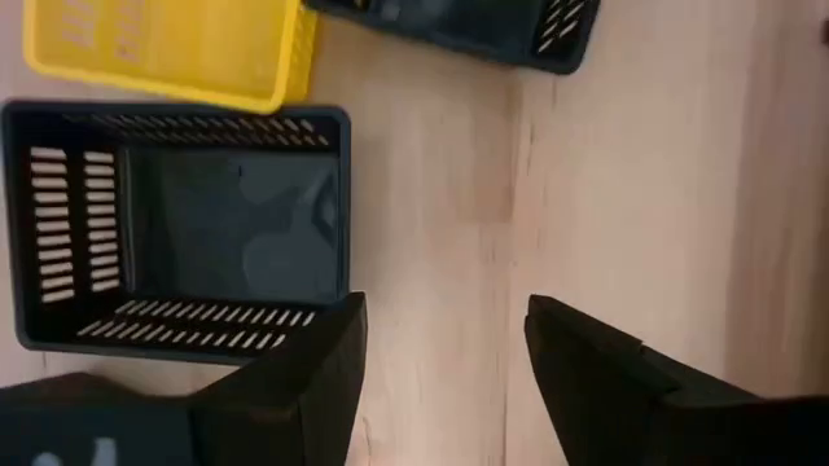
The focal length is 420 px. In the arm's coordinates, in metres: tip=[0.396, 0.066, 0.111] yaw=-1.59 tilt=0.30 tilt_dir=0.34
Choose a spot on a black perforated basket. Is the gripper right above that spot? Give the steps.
Black perforated basket: pixel (183, 225)
Spot straight below the gripper: (455, 253)
Error right in the image ≈ -0.152 m
Error up in the image ≈ 0.014 m
Image right, in the arm's axes = (cos(yaw), sin(yaw)) = (cos(-1.59), sin(-1.59)) = (-0.019, -1.000)
Image up, in the arm's axes = (-sin(yaw), cos(yaw)) = (1.000, -0.019)
Move = error right × image right + error up × image up = -0.152 × (-0.019, -1.000) + 0.014 × (1.000, -0.019) = (0.017, 0.152) m
Goal = tip + move = (0.396, 0.066) + (0.017, 0.152) = (0.413, 0.218) m
Length of the move = √(0.017² + 0.152²) = 0.153 m
Lined up (within 0.02 m)? 0.153 ≥ 0.02, so no
